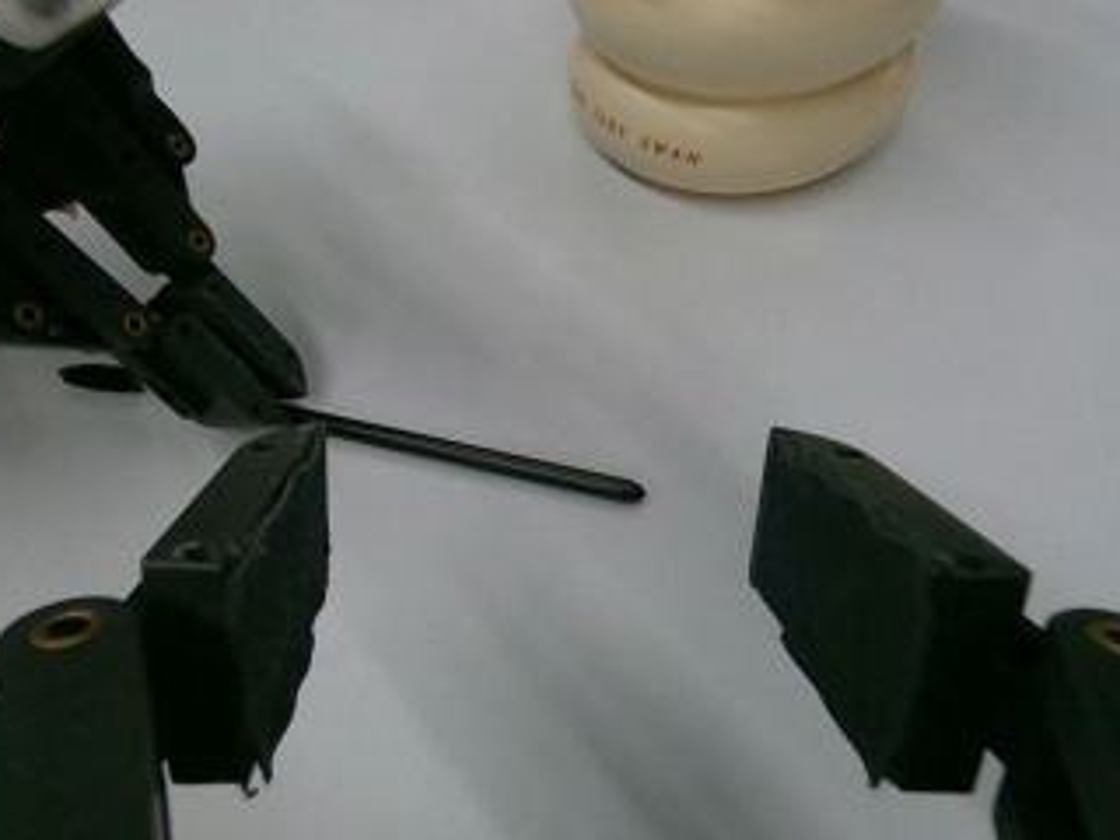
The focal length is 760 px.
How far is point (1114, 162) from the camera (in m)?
0.22
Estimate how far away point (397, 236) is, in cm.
24.2
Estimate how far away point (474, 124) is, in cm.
26.8
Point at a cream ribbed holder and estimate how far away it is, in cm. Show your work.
Position in the image: (740, 96)
Endpoints: (575, 98), (904, 98)
Apparent size = 904 - 575 = 329 px
True size ~ 9.1 cm
Distance from the camera = focal length * true size / apparent size = 760 * 9.1 / 329 = 21.0 cm
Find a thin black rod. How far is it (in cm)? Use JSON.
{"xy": [565, 477], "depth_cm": 18.3}
